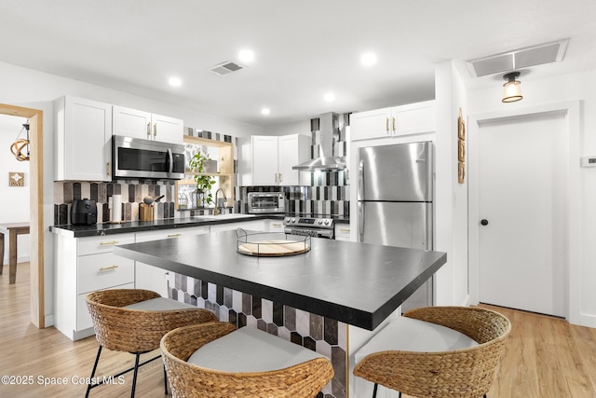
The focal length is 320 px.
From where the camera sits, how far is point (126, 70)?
3.12 metres

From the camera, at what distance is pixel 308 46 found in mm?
2635

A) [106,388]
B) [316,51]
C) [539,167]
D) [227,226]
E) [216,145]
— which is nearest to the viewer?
[106,388]

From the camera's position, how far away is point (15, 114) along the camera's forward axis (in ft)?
9.91

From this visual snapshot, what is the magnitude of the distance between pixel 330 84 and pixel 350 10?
1.42 m

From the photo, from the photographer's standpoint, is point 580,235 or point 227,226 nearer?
point 580,235

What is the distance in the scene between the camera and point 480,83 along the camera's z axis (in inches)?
137

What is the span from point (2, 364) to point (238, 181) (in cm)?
341

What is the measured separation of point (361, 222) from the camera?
11.4 feet

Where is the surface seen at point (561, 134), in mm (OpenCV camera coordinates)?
(2696, -658, 3311)

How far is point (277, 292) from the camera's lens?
1024 millimetres

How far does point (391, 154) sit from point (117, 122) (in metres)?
2.86

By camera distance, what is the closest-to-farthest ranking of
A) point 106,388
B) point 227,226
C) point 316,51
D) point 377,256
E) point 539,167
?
1. point 377,256
2. point 106,388
3. point 316,51
4. point 539,167
5. point 227,226

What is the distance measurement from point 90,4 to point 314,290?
2276mm

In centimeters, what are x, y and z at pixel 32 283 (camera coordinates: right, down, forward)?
(-257, 82, 312)

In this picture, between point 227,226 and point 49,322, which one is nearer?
point 49,322

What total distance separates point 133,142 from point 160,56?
3.47ft

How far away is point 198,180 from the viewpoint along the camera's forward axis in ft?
15.6

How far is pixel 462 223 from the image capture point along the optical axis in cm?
343

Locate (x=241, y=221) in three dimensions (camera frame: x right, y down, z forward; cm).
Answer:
(-75, 30, 432)

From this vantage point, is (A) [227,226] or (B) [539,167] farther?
(A) [227,226]

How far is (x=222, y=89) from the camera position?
3.68 m

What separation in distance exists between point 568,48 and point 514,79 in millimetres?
566
